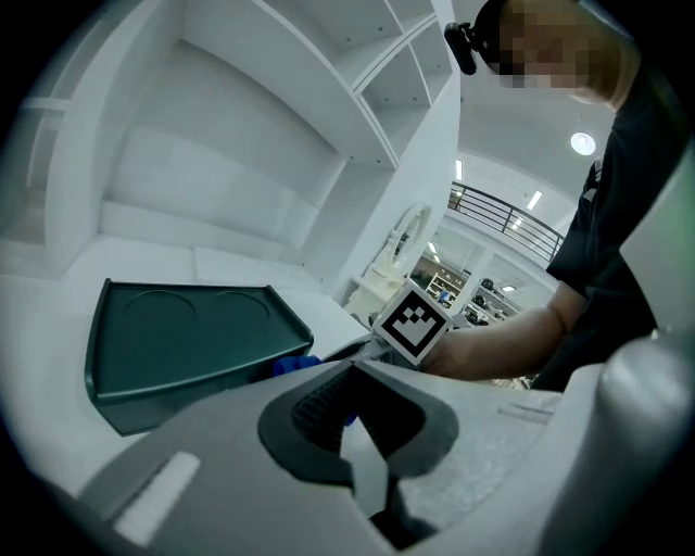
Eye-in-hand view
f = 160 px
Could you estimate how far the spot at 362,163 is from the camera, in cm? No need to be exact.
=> 55 centimetres.
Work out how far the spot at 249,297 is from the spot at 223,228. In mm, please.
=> 338 millimetres.
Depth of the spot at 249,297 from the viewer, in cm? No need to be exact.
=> 24 centimetres.
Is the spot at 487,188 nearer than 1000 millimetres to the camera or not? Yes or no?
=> No.
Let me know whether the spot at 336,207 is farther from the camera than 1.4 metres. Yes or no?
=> No.
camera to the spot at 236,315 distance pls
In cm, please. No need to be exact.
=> 19 centimetres.
